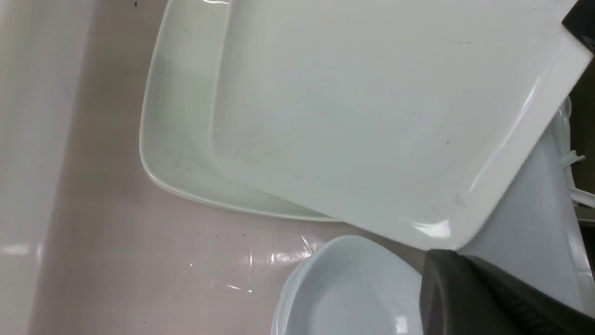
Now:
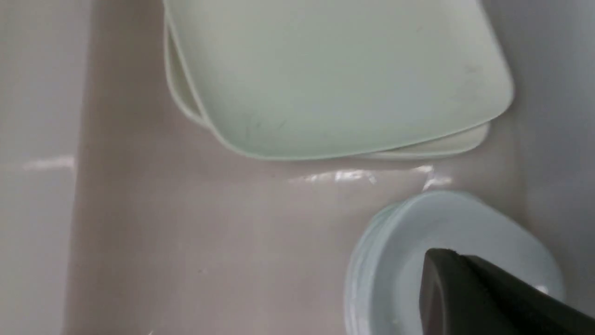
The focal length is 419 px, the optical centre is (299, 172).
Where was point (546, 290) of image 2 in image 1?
hidden
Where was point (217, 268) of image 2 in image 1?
[163, 317]
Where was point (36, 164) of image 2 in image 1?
[12, 230]
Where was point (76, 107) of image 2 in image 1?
[50, 185]
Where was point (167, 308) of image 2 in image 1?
out of view
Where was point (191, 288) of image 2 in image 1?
out of view
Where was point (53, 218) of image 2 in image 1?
[23, 276]
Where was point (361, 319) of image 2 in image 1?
out of view
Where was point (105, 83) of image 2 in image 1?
[76, 166]
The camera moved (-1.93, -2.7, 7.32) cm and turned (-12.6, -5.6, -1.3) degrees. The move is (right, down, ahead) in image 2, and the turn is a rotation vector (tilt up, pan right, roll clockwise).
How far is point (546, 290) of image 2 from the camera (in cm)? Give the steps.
Match in image 1: hidden, so can't triangulate
Depth by eye ≈ 26.2 cm
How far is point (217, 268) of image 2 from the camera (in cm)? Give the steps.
Match in image 1: (163, 317)
Lens distortion: small
Without the rotation = (163, 317) rotated by (12.6, 5.6, 1.3) degrees = (210, 215)
Parallax in y = 215 - 268 = -53 px
Pixels from centre = 215 - 172 = 43 px
Depth = (focal length · move down - pixels from centre · move ahead) / parallax = (419 · (-2.7) - 43 · 7.32) / (-53) = (-1131.3 - 314.76) / (-53) = -1446.06 / (-53) = 27.3 cm
